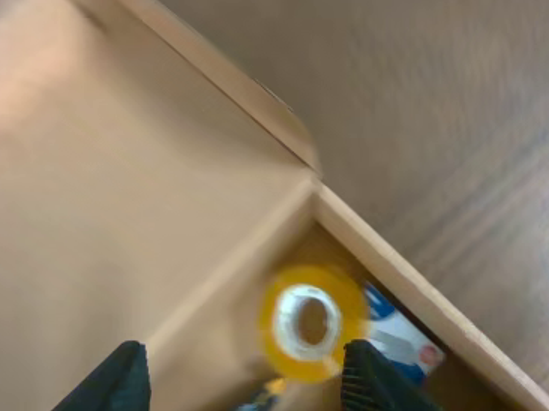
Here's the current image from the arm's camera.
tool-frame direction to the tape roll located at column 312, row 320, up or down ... Down
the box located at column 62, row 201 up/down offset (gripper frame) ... Down by 2.3 cm
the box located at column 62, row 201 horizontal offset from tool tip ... Left by 8.0 cm
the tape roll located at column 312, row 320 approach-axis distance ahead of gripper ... 12.3 cm
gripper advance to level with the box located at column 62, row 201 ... 11.4 cm
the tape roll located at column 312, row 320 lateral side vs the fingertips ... Right
